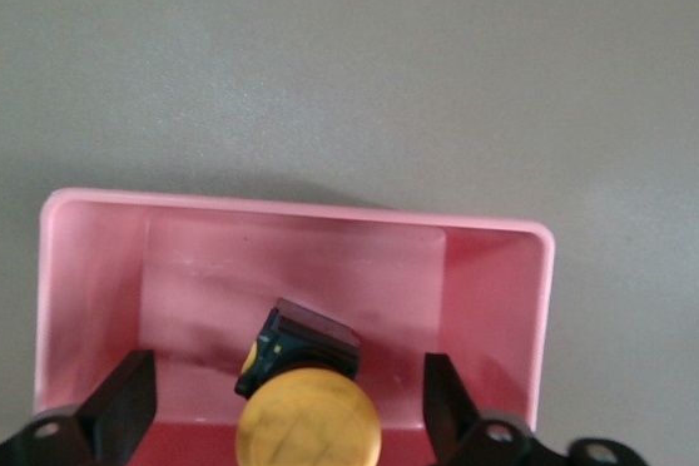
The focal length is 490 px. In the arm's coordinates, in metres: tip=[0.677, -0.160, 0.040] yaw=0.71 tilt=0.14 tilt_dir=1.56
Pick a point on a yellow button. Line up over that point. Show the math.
Yellow button: pixel (311, 427)
Where the gripper would land: (294, 367)
Offset right in the picture ≈ 0.004 m
Offset up in the picture ≈ -0.002 m
Picture right, in the arm's axes = (cos(yaw), sin(yaw)) = (cos(0.71), sin(0.71)) = (0.758, 0.652)
Picture up, in the arm's axes = (-sin(yaw), cos(yaw)) = (-0.652, 0.758)
Move = offset right · picture right + offset up · picture up = 0.004 · (0.758, 0.652) + (-0.002) · (-0.652, 0.758) = (0.004, 0.001) m
Goal = tip + move = (0.677, -0.160) + (0.004, 0.001) = (0.681, -0.159) m
Distance to move = √(0.004² + 0.001²) = 0.004 m
Lined up before the move (within 0.02 m)? 0.004 < 0.02, so yes
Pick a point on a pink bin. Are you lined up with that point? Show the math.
Pink bin: pixel (179, 276)
Where the gripper would land: (294, 367)
Offset right in the picture ≈ -0.046 m
Offset up in the picture ≈ 0.025 m
Picture right, in the arm's axes = (cos(yaw), sin(yaw)) = (cos(0.71), sin(0.71)) = (0.758, 0.652)
Picture up, in the arm's axes = (-sin(yaw), cos(yaw)) = (-0.652, 0.758)
Move = offset right · picture right + offset up · picture up = -0.046 · (0.758, 0.652) + 0.025 · (-0.652, 0.758) = (-0.051, -0.011) m
Goal = tip + move = (0.677, -0.160) + (-0.051, -0.011) = (0.626, -0.171) m
Distance to move = √((-0.051)² + (-0.011)²) = 0.052 m
Lined up (within 0.02 m)? 0.052 ≥ 0.02, so no
